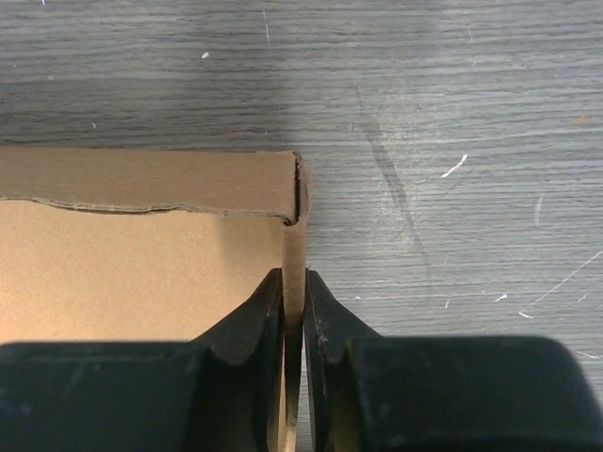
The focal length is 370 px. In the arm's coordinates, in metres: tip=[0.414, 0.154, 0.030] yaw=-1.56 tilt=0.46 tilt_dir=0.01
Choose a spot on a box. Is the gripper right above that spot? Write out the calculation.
Box: pixel (130, 245)
Spot straight below the gripper: (291, 274)
Offset right in the image ≈ -0.069 m
Offset up in the image ≈ 0.007 m
Image right, in the arm's axes = (cos(yaw), sin(yaw)) = (cos(-1.56), sin(-1.56)) = (0.011, -1.000)
Image up, in the arm's axes = (-sin(yaw), cos(yaw)) = (1.000, 0.011)
Move = offset right × image right + offset up × image up = -0.069 × (0.011, -1.000) + 0.007 × (1.000, 0.011) = (0.006, 0.069) m
New position = tip + move = (0.414, 0.154) + (0.006, 0.069) = (0.420, 0.223) m
Length of the move = √(0.006² + 0.069²) = 0.069 m
Lined up (within 0.02 m)? 0.069 ≥ 0.02, so no
